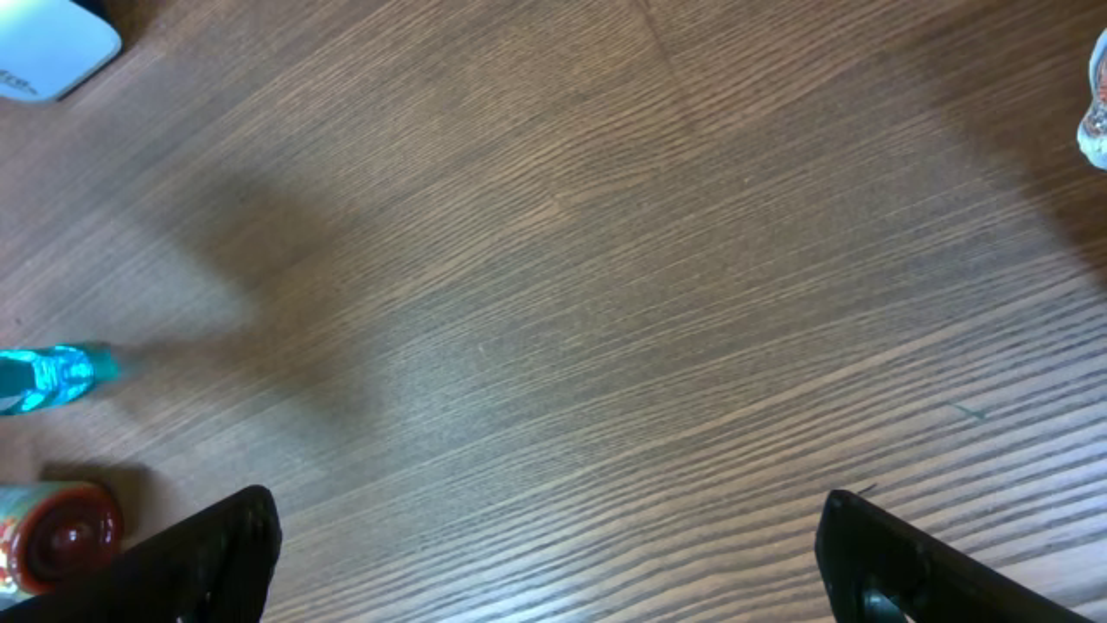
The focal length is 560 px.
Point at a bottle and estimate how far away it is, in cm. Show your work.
Location: (47, 374)
Edges: (55, 347), (60, 404)
Apparent size = sqrt((60 - 55)^2 + (404 - 347)^2) = 57 px
True size ≈ 3.6 cm
Distance = focal length * true size / apparent size = 560 * 3.6 / 57 = 35.4 cm
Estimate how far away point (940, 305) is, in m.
0.24
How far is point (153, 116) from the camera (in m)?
0.34
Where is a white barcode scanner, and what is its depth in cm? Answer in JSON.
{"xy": [59, 37], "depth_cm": 32.1}
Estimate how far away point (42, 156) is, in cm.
37.0
